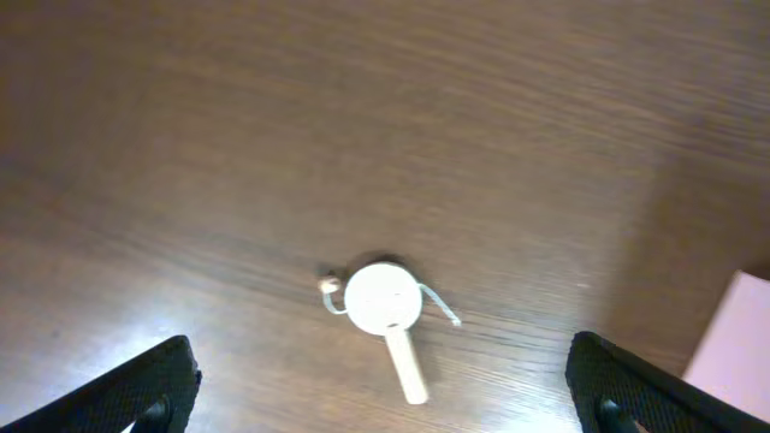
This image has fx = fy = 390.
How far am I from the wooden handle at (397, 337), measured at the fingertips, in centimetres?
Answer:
17.8
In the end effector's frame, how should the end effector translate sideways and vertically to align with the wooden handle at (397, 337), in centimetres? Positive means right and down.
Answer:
0.8, 11.9
